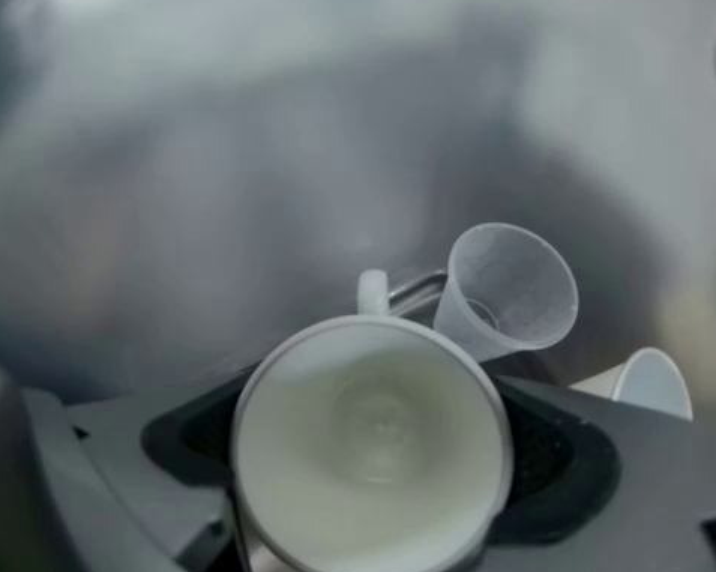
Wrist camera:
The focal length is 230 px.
**Compute the depth of the point at (251, 135) in camera coordinates.
A. 4.5 cm
B. 13.4 cm
C. 23.1 cm
D. 7.8 cm**
C. 23.1 cm

**How far off is the basket wall located at (252, 140) from whoever took this picture?
A. 13.7 cm
B. 23.5 cm**
B. 23.5 cm

**Quick one: depth of the point at (300, 194)?
A. 13.8 cm
B. 64.5 cm
C. 29.8 cm**
C. 29.8 cm

**how far is it the point at (204, 146) to the basket wall located at (252, 140)
A. 2.4 cm
B. 1.5 cm
C. 6.2 cm
D. 3.8 cm**
C. 6.2 cm

**Tell me the distance between the point at (255, 140) and the point at (300, 194).
A. 5.8 cm
B. 15.2 cm
C. 9.4 cm
D. 3.6 cm**
C. 9.4 cm

**Estimate depth: the point at (385, 153).
A. 18.2 cm
B. 29.5 cm**
B. 29.5 cm

**camera to the point at (276, 98) distance pls
A. 35.6 cm
B. 12.3 cm
C. 20.9 cm**
C. 20.9 cm

**How far is the point at (448, 110) from where the picture was taken?
A. 44.5 cm
B. 26.8 cm
C. 73.8 cm**
B. 26.8 cm

